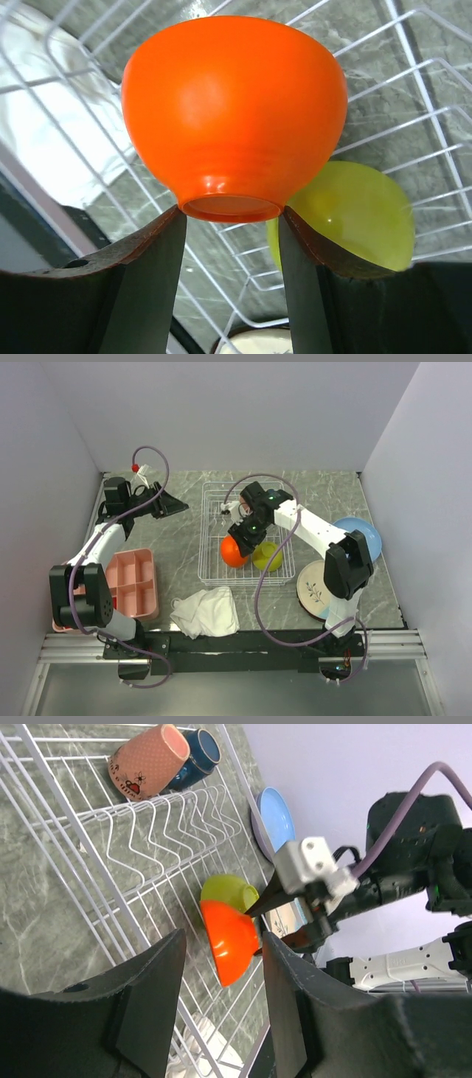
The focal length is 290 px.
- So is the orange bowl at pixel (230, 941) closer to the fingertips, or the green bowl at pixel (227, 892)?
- the orange bowl
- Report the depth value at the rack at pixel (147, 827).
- 42.2 cm
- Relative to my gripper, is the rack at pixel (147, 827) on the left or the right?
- left
